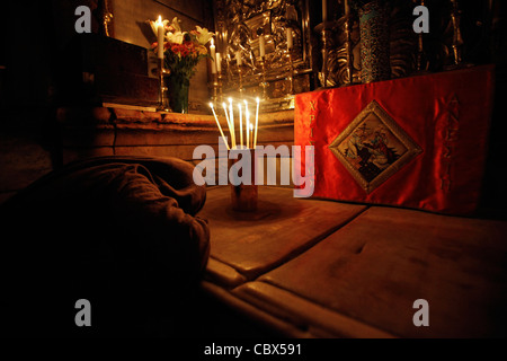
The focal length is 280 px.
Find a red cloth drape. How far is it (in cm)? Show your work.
Location: (425, 122)
Edges: (296, 142), (486, 135)
Apparent size = √((486 − 296)² + (142 − 135)²) = 190 px
True size ≈ 47.0 cm
Depth = focal length × true size ÷ apparent size = 280 × 47.0 ÷ 190 = 69.3 cm
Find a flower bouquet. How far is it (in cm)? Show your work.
Location: (180, 58)
Edges: (180, 21), (180, 112)
Apparent size = 112 − 21 = 91 px
True size ≈ 38.2 cm
Depth = focal length × true size ÷ apparent size = 280 × 38.2 ÷ 91 = 117.5 cm
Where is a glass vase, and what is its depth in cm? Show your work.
Location: (178, 93)
Edges: (176, 73), (179, 112)
Apparent size = √((179 − 176)² + (112 − 73)²) = 39 px
True size ≈ 16.4 cm
Depth = focal length × true size ÷ apparent size = 280 × 16.4 ÷ 39 = 117.7 cm
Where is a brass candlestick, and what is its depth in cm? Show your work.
Location: (162, 87)
Edges: (161, 59), (163, 111)
Apparent size = √((163 − 161)² + (111 − 59)²) = 52 px
True size ≈ 20.6 cm
Depth = focal length × true size ÷ apparent size = 280 × 20.6 ÷ 52 = 110.9 cm
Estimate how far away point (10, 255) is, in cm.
42.2
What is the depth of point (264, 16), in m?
1.295
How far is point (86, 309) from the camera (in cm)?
42.8
